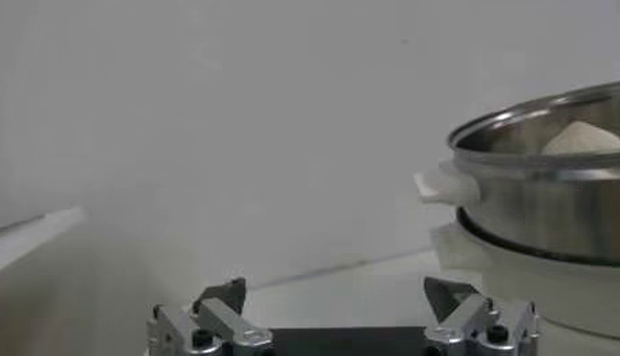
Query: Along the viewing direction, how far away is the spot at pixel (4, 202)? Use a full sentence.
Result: The z-distance from the camera to the spot at pixel (4, 202) is 72.7cm.
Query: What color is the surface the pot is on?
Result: The pot is on a white surface.
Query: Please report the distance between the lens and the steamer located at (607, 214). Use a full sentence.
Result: The steamer located at (607, 214) has a depth from the camera of 26.1cm.
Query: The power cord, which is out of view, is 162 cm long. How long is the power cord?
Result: The power cord is 162 cm long.
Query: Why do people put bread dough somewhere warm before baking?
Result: Warmth helps the yeast make the dough rise.
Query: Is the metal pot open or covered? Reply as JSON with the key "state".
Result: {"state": "open"}
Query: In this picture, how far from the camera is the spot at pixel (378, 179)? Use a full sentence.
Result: From where the picture was taken, the spot at pixel (378, 179) is about 69.8cm away.
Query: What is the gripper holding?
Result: The gripper isn't holding anything.
